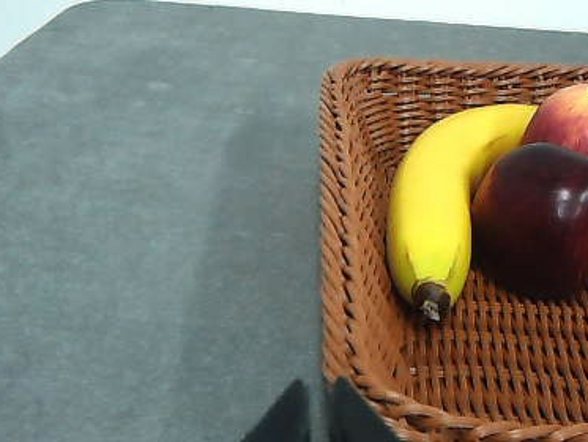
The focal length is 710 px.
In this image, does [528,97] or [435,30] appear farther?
[435,30]

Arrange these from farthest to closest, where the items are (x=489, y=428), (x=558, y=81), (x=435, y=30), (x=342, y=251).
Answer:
(x=435, y=30) > (x=558, y=81) > (x=342, y=251) > (x=489, y=428)

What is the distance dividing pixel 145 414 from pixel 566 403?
6.26 inches

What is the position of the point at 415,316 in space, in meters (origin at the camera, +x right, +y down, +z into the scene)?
(0.052, 0.041, 0.306)

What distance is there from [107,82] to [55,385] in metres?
0.32

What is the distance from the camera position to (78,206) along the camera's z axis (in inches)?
15.61

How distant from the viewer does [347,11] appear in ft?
2.36

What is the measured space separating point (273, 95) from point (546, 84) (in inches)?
8.07

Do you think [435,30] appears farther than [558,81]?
Yes

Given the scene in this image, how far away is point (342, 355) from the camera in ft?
0.69

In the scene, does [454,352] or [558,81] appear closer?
[454,352]

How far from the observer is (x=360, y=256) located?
0.26 m

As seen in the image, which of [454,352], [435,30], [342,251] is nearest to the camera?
[342,251]

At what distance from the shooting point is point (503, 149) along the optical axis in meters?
0.37

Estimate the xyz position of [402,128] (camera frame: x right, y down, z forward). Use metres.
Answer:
(0.066, -0.056, 0.429)

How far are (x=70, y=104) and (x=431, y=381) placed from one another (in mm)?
346

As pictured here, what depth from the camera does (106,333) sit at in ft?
1.02

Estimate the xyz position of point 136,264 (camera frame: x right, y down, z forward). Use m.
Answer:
(-0.077, 0.021, 0.353)

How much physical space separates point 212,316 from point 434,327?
0.10 meters

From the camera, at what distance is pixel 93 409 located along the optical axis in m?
0.27

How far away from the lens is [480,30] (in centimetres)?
70.2

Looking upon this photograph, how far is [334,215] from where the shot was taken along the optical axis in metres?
0.28

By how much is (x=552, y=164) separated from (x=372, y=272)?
0.314 feet
